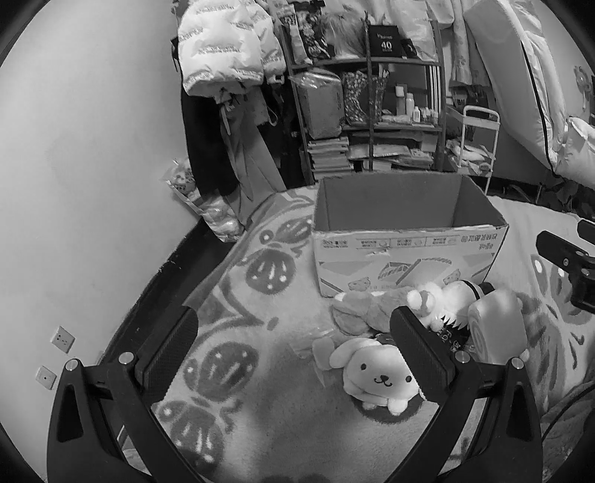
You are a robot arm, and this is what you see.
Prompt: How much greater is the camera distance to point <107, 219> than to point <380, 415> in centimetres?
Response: approx. 52.7 cm

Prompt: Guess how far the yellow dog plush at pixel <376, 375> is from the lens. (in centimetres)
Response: approx. 18.0 cm

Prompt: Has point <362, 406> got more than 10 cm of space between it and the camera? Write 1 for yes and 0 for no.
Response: 1

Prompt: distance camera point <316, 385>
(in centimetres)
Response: approx. 22.3 cm

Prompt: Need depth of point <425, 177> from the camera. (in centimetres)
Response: approx. 30.6 cm

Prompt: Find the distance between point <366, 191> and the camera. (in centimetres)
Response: approx. 34.3 cm

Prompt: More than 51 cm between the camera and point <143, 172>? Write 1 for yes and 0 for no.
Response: 1

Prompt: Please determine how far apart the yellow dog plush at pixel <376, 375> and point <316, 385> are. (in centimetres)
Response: approx. 7.7 cm

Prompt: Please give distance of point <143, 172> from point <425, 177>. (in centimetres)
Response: approx. 105.9 cm

